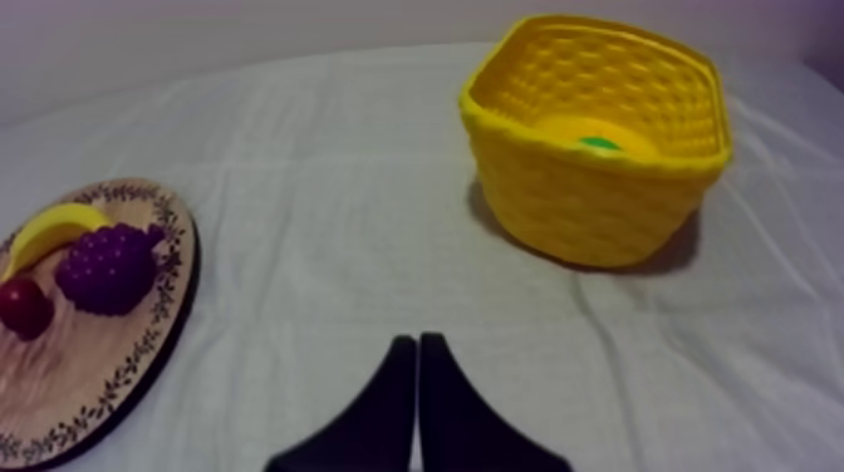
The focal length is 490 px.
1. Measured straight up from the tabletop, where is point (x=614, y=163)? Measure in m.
0.100 metres.
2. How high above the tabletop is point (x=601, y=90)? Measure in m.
0.037 metres.
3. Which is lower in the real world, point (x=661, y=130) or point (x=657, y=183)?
Point (x=661, y=130).
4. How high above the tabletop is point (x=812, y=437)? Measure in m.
0.000 metres.
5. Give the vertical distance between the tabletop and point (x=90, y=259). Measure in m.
0.049 metres.
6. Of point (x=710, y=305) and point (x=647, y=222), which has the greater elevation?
Point (x=647, y=222).
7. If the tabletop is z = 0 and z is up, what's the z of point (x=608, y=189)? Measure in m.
0.080 metres.
